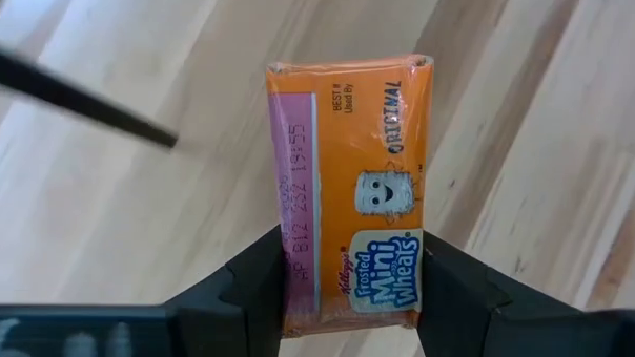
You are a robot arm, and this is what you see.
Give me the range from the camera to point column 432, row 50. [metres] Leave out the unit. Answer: 0.231
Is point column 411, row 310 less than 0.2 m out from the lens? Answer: yes
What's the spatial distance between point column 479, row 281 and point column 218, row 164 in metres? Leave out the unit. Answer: 0.187
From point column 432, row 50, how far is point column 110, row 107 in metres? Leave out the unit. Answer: 0.196
